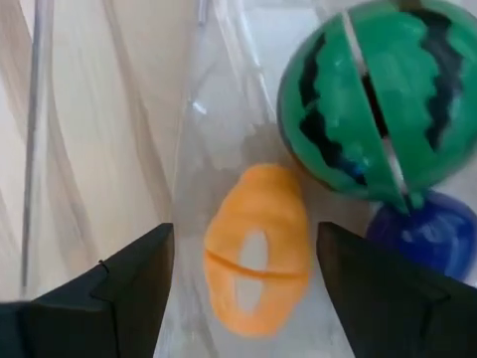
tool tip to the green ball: 62 mm.
